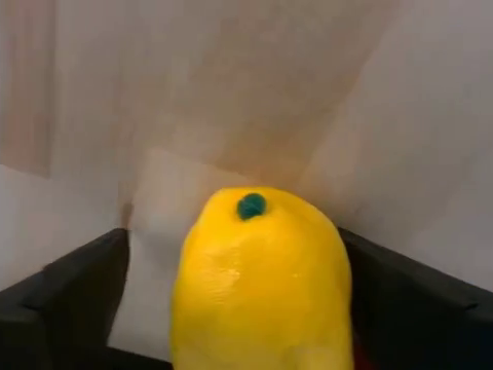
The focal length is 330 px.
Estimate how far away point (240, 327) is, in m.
0.07
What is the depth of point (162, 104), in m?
0.09
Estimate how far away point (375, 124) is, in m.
0.09
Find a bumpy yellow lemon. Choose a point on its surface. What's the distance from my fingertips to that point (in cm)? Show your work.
Where the fingertips would meet: at (233, 246), depth: about 11.0 cm
Bumpy yellow lemon: at (263, 292), depth: about 7.2 cm
Forward = object depth - fingertip depth = 7.2 - 11.0 = -3.8 cm
Right of the fingertips: about 0.3 cm
Down from the fingertips: about 0.4 cm
Distance = sqrt(forward^2 + right^2 + down^2) = sqrt((-3.8)^2 + 0.3^2 + 0.4^2) = 3.8 cm
